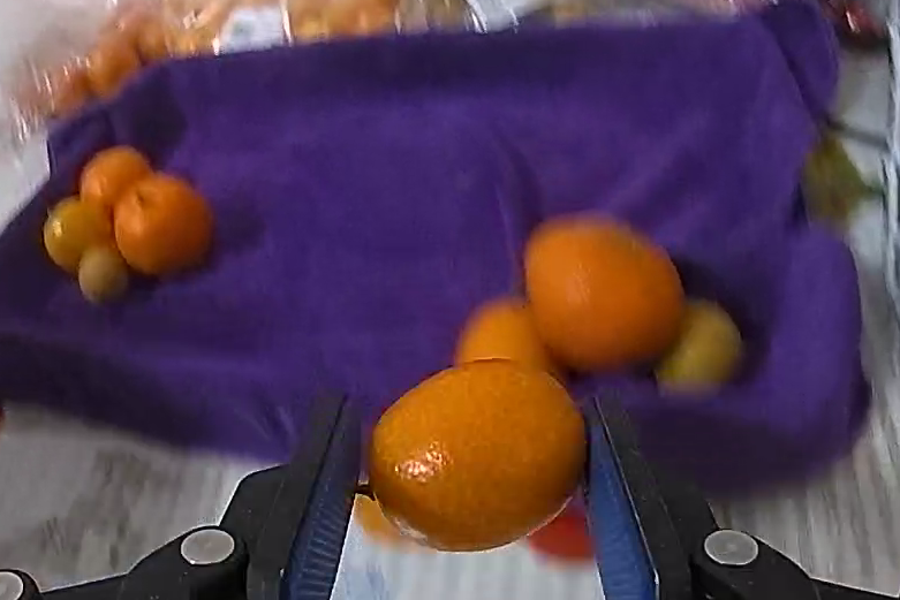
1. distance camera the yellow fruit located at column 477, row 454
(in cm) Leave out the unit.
10.1
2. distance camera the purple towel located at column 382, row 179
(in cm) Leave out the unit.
30.4
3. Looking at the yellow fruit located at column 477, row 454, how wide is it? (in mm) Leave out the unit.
34
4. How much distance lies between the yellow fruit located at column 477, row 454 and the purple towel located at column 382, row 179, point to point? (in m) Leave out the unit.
0.213
